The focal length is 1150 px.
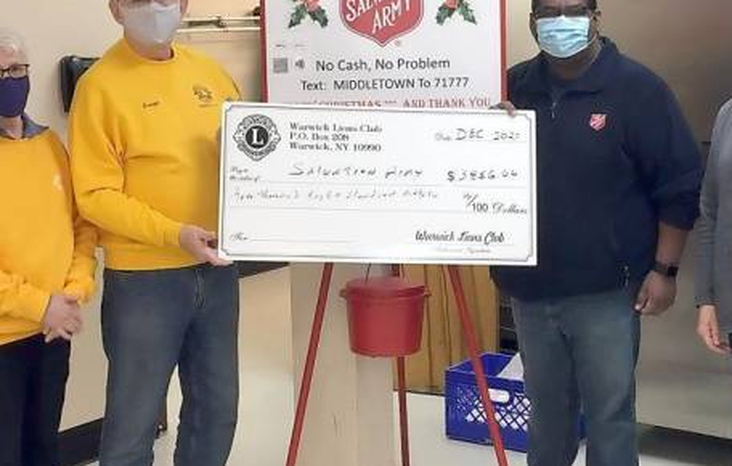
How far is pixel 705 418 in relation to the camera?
391cm

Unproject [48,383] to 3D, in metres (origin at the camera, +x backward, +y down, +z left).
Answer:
(-2.95, 0.38, 0.80)

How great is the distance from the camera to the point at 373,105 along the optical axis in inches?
121

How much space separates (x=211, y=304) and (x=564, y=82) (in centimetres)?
114

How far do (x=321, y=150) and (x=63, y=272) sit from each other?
717mm

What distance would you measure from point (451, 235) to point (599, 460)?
2.72 ft

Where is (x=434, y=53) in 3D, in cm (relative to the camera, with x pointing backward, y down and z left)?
(-306, -48, -18)

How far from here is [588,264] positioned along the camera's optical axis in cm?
306

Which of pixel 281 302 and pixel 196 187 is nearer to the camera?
pixel 196 187

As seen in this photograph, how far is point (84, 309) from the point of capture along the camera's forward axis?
4185 millimetres

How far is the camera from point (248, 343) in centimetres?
584

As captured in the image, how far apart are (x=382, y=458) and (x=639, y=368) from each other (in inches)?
40.9

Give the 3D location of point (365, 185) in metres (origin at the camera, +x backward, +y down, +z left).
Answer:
(-2.93, -0.12, 0.00)

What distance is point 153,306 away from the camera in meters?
3.03

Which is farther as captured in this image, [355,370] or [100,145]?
[355,370]

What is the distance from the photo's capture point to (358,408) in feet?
11.5

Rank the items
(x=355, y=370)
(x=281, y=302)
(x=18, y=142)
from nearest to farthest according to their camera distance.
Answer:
(x=18, y=142)
(x=355, y=370)
(x=281, y=302)

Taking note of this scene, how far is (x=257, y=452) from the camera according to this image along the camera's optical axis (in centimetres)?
428

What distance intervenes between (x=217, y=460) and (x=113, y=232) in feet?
2.55

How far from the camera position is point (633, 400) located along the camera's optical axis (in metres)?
3.19

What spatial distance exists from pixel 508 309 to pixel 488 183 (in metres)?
2.12

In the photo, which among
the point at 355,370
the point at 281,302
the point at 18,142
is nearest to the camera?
the point at 18,142
